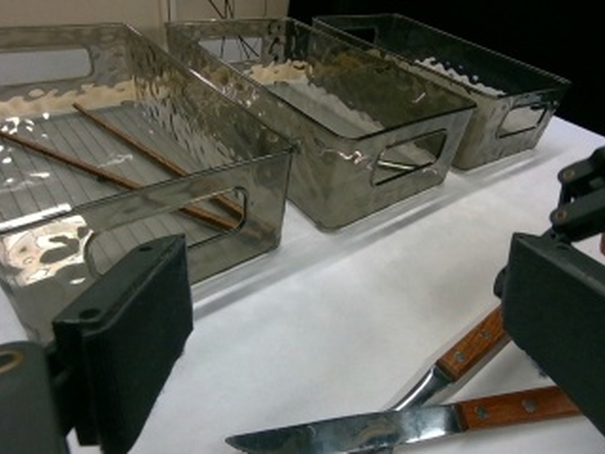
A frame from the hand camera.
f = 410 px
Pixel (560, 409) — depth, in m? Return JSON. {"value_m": 0.196}
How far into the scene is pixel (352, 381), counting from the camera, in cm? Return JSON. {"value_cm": 20.8}
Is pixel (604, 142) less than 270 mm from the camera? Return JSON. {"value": false}
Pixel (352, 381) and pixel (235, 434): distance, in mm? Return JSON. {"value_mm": 63}
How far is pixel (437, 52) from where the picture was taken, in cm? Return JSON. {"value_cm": 52.5}
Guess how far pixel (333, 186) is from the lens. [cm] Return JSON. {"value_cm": 27.1}
